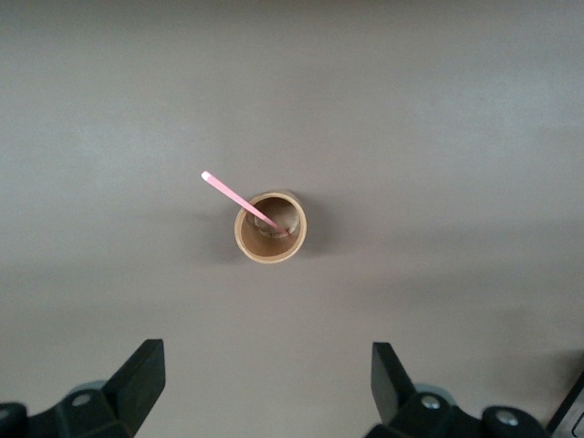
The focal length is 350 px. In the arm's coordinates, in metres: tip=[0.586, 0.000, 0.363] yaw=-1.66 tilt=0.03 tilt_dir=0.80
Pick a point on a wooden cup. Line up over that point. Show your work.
Wooden cup: at (271, 239)
Spot straight below the gripper: (287, 251)
Error right in the image ≈ -0.025 m
Error up in the image ≈ -0.001 m
Image right, in the arm's axes = (cos(yaw), sin(yaw)) = (cos(-1.66), sin(-1.66)) = (-0.089, -0.996)
Image up, in the arm's axes = (-sin(yaw), cos(yaw)) = (0.996, -0.089)
Move = error right * image right + error up * image up = -0.025 * (-0.089, -0.996) + (-0.001) * (0.996, -0.089) = (0.001, 0.025) m
Target = tip + move = (0.586, 0.000) + (0.001, 0.025) = (0.587, 0.025) m
Distance to move = sqrt(0.001^2 + 0.025^2) = 0.025 m
Lined up already (within 0.02 m)? 0.025 >= 0.02, so no
